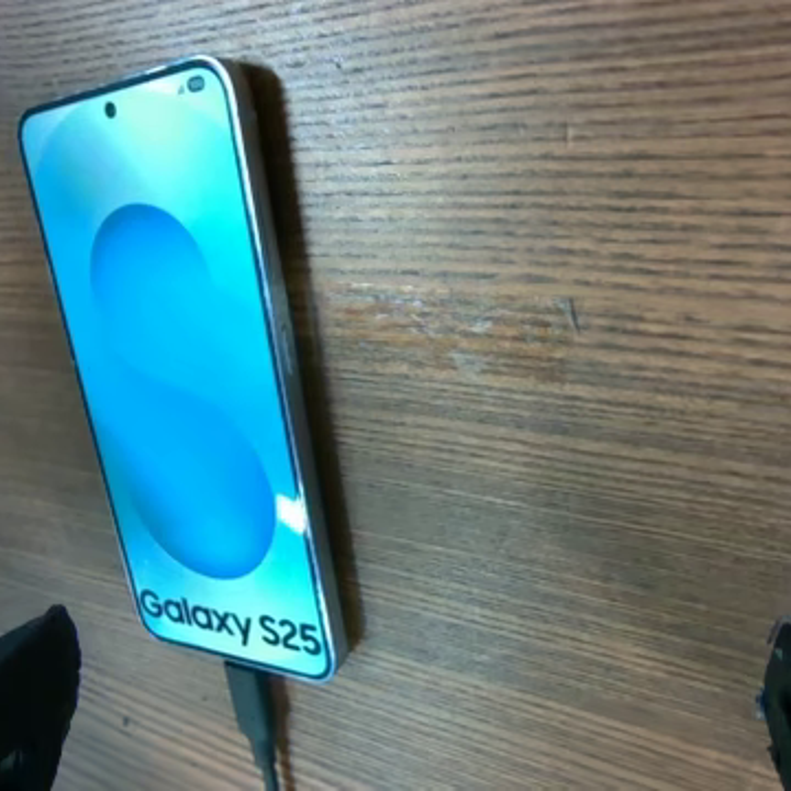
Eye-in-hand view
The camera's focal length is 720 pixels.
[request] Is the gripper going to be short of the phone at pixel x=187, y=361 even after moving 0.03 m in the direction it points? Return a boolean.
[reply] true
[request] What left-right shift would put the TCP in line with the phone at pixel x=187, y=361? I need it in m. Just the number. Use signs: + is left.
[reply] 0.055
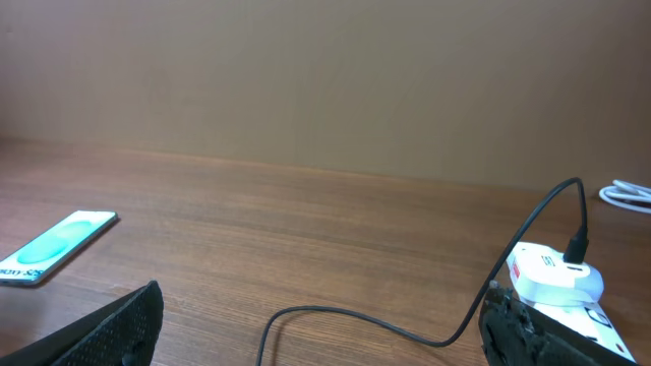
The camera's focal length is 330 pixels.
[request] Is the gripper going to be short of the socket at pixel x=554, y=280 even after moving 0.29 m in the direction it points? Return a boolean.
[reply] false
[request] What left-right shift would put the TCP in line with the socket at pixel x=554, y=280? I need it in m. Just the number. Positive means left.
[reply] -0.208
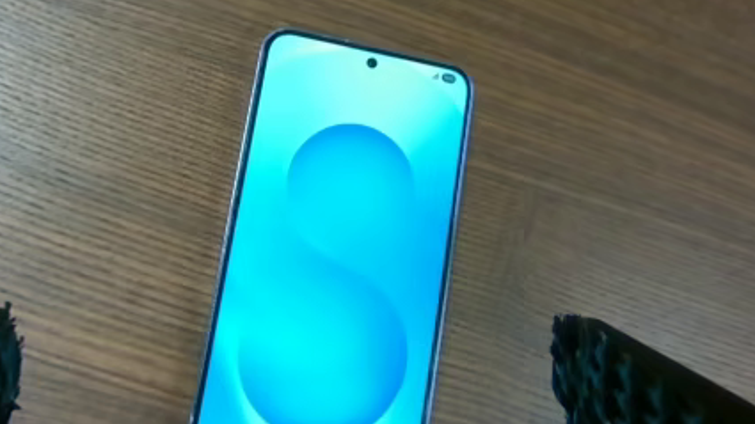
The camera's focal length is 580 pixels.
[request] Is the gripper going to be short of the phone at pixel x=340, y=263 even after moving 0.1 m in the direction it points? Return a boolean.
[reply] false
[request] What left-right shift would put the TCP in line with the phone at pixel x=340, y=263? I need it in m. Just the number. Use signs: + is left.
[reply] -0.014
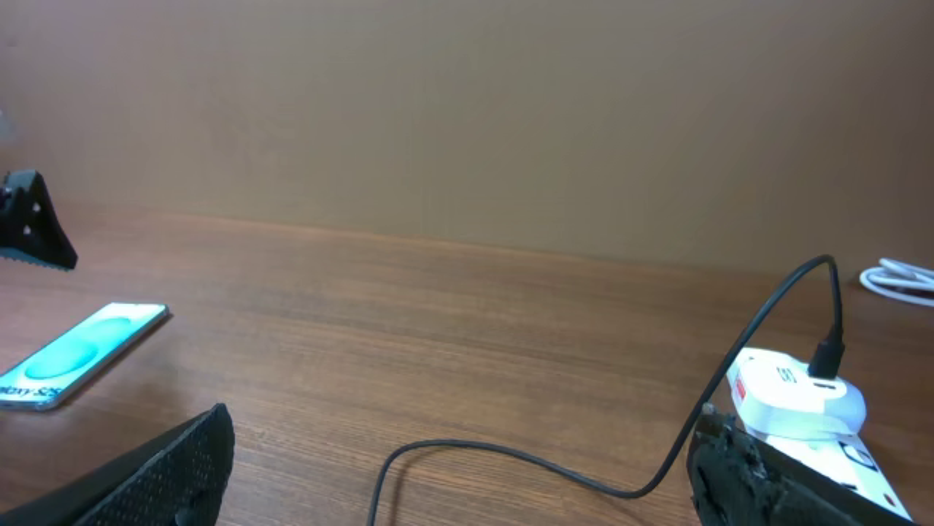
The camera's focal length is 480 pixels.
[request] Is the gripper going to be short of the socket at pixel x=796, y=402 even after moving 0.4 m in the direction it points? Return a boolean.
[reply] false
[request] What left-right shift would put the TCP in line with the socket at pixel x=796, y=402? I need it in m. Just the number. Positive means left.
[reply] -0.208
